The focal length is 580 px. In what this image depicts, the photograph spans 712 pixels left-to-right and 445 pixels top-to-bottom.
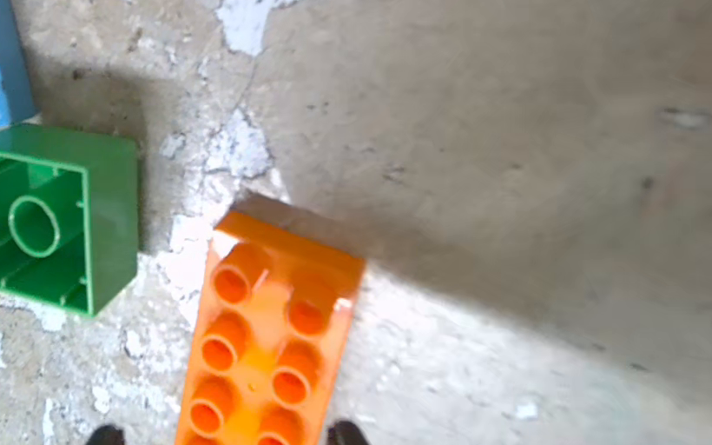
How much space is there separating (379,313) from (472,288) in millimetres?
20

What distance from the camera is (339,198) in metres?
0.12

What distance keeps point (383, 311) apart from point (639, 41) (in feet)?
0.22

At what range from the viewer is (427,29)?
0.11 metres

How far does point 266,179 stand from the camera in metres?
0.12

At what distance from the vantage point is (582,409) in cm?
13.1

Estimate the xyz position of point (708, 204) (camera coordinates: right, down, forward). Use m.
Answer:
(0.056, -0.004, 0.113)

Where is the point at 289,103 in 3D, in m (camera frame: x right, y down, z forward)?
(-0.014, -0.023, 0.118)

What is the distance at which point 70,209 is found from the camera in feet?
0.38

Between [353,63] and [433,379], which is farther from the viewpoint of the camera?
[433,379]

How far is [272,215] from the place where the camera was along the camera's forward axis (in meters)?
0.13

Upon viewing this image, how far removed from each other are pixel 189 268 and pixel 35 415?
0.07 m

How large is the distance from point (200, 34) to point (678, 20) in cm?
8.3

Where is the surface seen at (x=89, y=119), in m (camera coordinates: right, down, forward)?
(-0.062, -0.022, 0.127)

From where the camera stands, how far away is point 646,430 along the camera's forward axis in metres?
0.13

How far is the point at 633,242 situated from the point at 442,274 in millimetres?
32

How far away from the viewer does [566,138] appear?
11.2 centimetres

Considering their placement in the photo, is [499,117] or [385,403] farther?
[385,403]

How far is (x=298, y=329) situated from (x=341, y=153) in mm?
33

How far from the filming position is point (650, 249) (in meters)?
0.12

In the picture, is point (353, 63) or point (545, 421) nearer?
point (353, 63)
